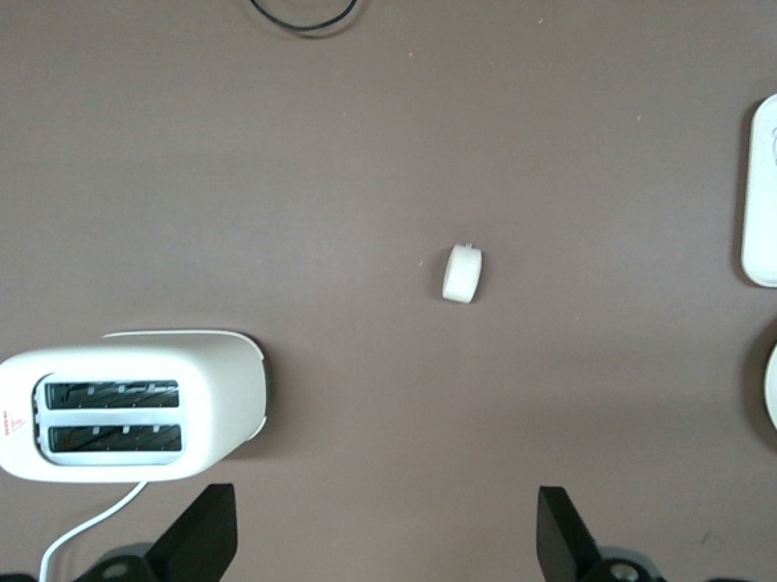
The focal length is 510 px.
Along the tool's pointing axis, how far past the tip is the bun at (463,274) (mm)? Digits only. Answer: 419
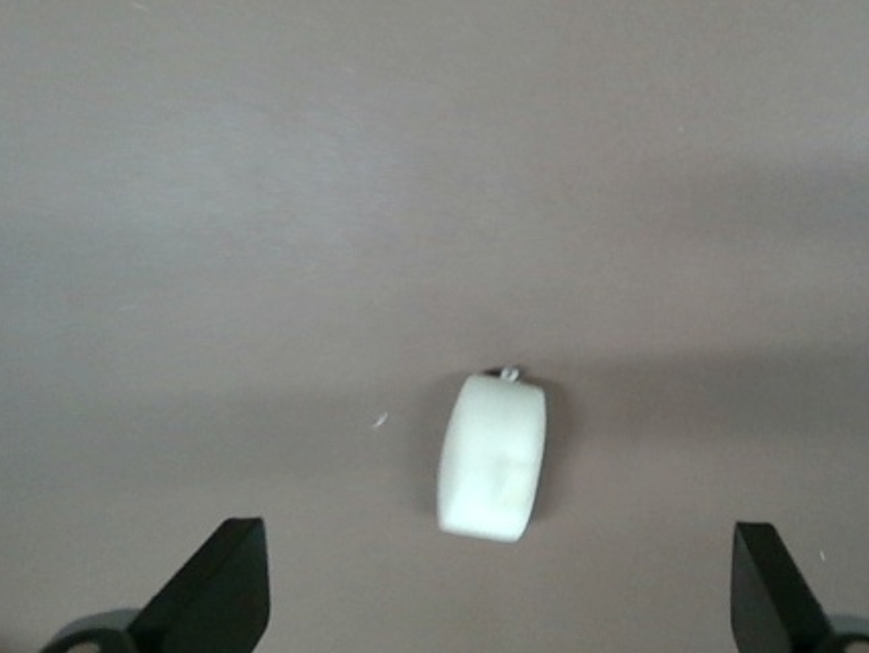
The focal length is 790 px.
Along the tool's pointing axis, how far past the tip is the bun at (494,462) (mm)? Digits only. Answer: 136
